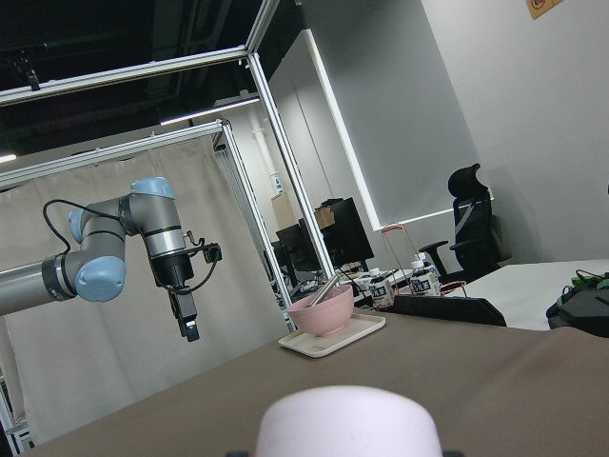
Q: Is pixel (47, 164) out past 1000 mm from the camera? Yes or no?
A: yes
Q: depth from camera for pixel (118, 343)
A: 1782 mm
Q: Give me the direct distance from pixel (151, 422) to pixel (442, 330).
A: 683 mm
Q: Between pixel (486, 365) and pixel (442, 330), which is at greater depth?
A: pixel (442, 330)
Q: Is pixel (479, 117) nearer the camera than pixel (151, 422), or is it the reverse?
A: pixel (151, 422)
